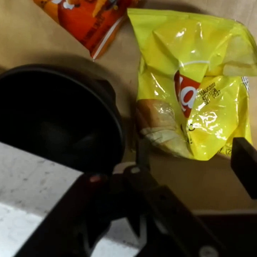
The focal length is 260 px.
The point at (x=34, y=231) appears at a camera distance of 0.089 meters.
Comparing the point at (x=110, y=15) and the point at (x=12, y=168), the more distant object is the point at (x=110, y=15).
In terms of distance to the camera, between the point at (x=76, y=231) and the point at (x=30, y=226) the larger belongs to the point at (x=30, y=226).
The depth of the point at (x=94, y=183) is 0.114 meters.
